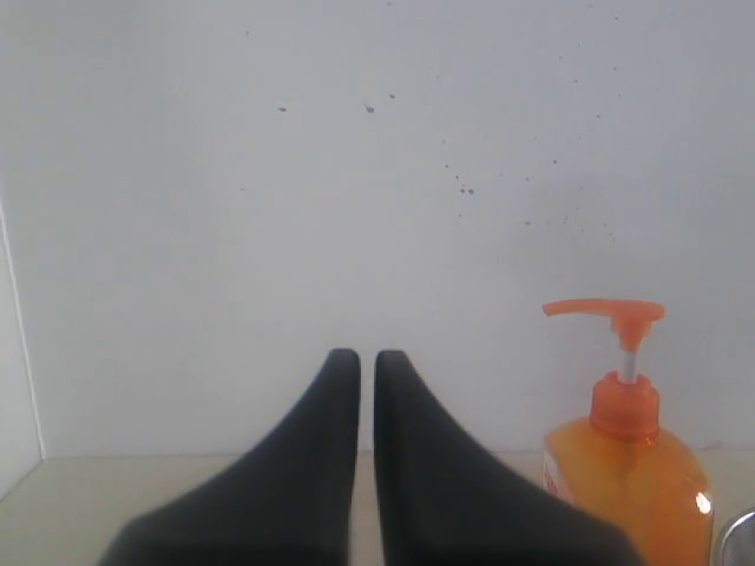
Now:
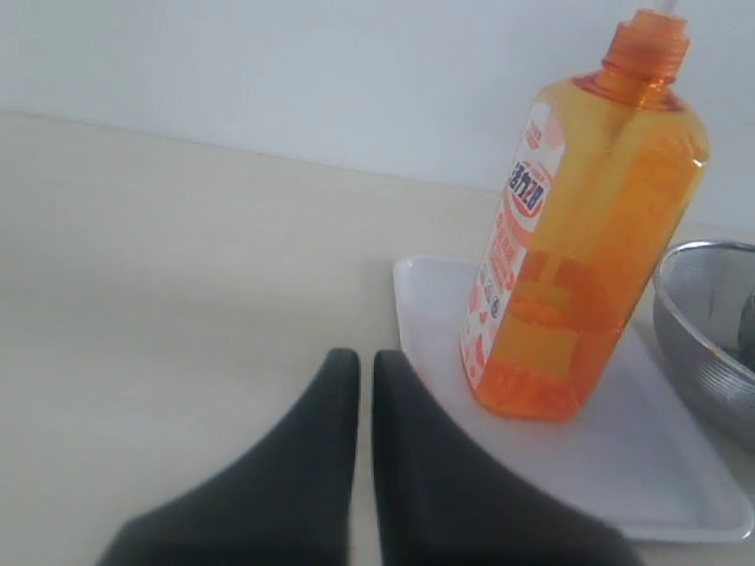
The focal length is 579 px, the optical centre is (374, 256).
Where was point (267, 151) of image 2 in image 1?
hidden
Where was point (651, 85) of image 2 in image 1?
[639, 443]
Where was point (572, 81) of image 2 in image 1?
[569, 429]
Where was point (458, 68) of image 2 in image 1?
[481, 344]
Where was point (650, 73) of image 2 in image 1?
[633, 434]
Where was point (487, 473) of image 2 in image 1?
on the gripper
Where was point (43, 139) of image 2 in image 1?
[125, 481]
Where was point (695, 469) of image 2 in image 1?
out of view
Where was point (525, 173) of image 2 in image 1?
hidden
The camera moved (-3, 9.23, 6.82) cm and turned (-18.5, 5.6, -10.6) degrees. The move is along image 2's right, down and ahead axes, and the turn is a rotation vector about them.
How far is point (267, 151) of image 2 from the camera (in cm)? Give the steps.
Same point in image 1: hidden, so can't triangulate
Depth by eye ≈ 64.3 cm
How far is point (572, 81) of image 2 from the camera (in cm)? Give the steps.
Same point in image 1: (569, 429)
Lens distortion: small
Corrected for the turn = (569, 429) rotated by (18.5, -5.6, 10.6) degrees = (484, 261)
Disparity in y = 261 − 81 = 180 px
Pixels from centre = 261 − 256 = 5 px
Depth = (focal length × move down − pixels from centre × move ahead) ÷ disparity = (579 × 9.23 − 5 × 6.82) ÷ 180 = (5344.17 − 34.1) ÷ 180 = 5310.07 ÷ 180 = 29.5 cm
